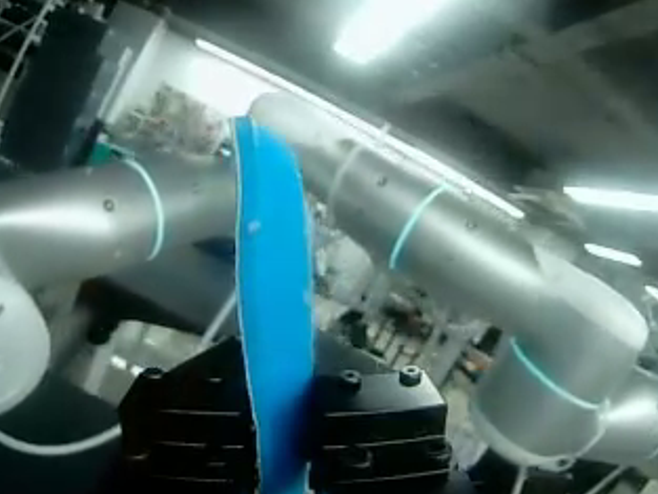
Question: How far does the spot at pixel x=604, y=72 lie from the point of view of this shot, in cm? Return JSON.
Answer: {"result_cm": 272}

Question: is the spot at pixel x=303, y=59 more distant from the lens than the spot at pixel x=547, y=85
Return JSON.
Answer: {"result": true}

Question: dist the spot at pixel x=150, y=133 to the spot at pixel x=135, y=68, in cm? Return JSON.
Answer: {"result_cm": 88}

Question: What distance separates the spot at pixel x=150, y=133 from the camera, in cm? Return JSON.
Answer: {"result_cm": 502}

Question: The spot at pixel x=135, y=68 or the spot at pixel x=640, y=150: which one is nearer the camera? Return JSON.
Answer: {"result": "spot at pixel x=640, y=150"}

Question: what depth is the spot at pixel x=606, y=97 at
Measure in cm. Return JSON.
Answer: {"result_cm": 300}

